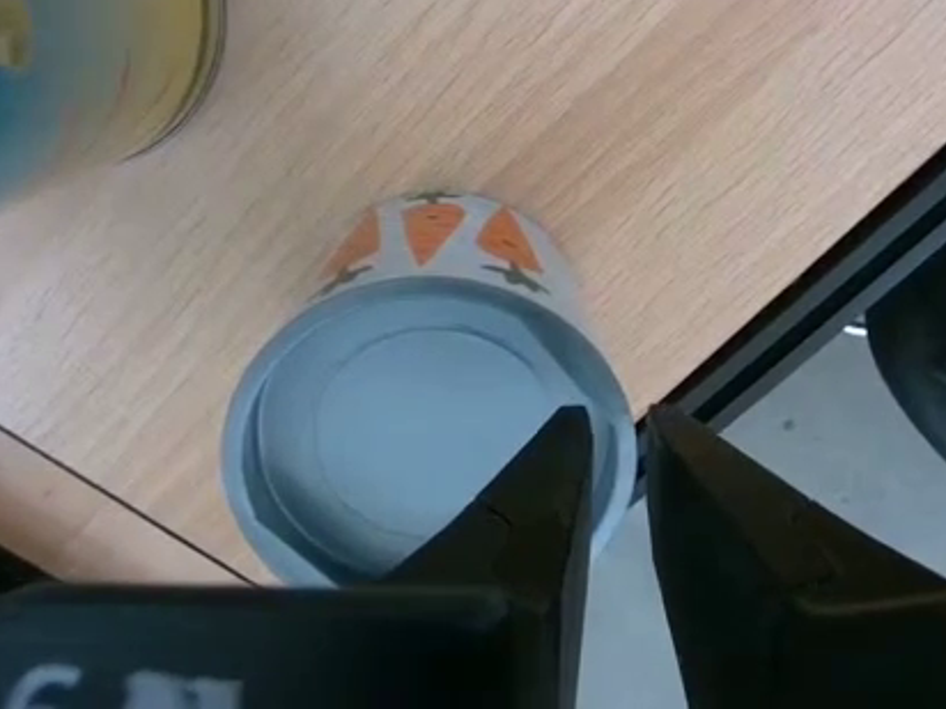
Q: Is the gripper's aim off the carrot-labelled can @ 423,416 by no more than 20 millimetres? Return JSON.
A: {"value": false}
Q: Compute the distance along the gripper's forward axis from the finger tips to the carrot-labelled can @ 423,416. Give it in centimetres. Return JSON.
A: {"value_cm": 1.4}
